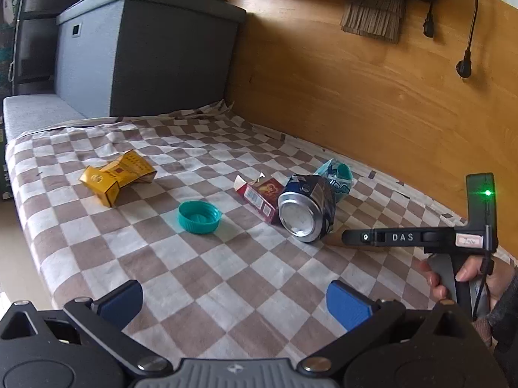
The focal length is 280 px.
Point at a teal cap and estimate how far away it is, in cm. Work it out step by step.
Pixel: (198, 216)
Opposite edges: (177, 217), (221, 217)
Size in pixels = 221 − 177 = 44 px
Physical size ≈ 5.1 cm
Distance from the camera = focal length × physical size / size in pixels = 280 × 5.1 / 44 = 32.5 cm
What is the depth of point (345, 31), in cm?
49.0
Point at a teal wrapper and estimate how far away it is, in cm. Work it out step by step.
Pixel: (336, 175)
Opposite edges: (326, 161), (348, 193)
Size in pixels = √((348 − 326)² + (193 − 161)²) = 39 px
Physical size ≈ 6.0 cm
Distance from the camera = focal length × physical size / size in pixels = 280 × 6.0 / 39 = 43.1 cm
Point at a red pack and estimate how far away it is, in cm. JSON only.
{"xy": [261, 194], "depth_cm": 36.5}
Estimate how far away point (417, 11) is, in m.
0.36
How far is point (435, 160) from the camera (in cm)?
45.7
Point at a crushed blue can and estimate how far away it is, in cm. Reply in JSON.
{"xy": [305, 207], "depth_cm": 31.0}
